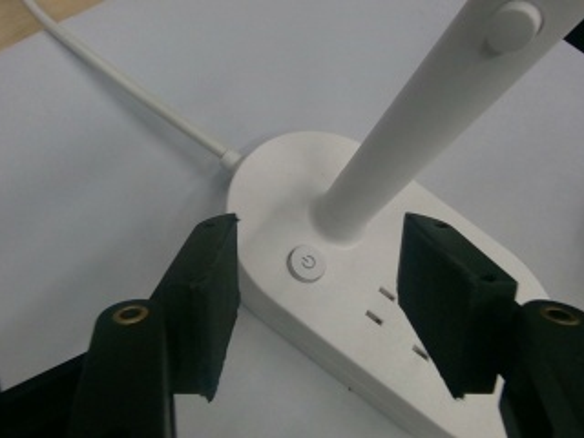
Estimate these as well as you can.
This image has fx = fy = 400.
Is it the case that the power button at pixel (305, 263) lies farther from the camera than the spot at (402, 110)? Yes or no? yes
